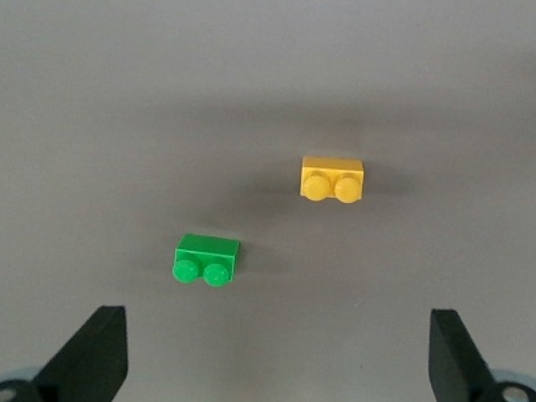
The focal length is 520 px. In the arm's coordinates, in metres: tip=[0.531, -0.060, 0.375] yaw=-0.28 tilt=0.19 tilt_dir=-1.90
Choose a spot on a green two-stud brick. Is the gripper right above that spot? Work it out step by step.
Green two-stud brick: pixel (210, 258)
Where the gripper would land: (306, 85)
Error right in the picture ≈ -0.103 m
Error up in the picture ≈ -0.172 m
Picture right, in the arm's axes = (cos(yaw), sin(yaw)) = (cos(-0.28), sin(-0.28)) = (0.961, -0.276)
Picture up, in the arm's axes = (-sin(yaw), cos(yaw)) = (0.276, 0.961)
Move = error right × picture right + error up × picture up = -0.103 × (0.961, -0.276) + (-0.172) × (0.276, 0.961) = (-0.146, -0.137) m
Goal = tip + move = (0.531, -0.060) + (-0.146, -0.137) = (0.385, -0.197) m
Length of the move = √((-0.146)² + (-0.137)²) = 0.200 m
Lined up (within 0.02 m)? 0.200 ≥ 0.02, so no
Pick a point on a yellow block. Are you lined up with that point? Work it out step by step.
Yellow block: pixel (328, 178)
Where the gripper would land: (306, 85)
Error right in the picture ≈ 0.021 m
Error up in the picture ≈ -0.085 m
Picture right, in the arm's axes = (cos(yaw), sin(yaw)) = (cos(-0.28), sin(-0.28)) = (0.961, -0.276)
Picture up, in the arm's axes = (-sin(yaw), cos(yaw)) = (0.276, 0.961)
Move = error right × picture right + error up × picture up = 0.021 × (0.961, -0.276) + (-0.085) × (0.276, 0.961) = (-0.003, -0.087) m
Goal = tip + move = (0.531, -0.060) + (-0.003, -0.087) = (0.528, -0.147) m
Length of the move = √((-0.003)² + (-0.087)²) = 0.087 m
Lined up (within 0.02 m)? 0.087 ≥ 0.02, so no
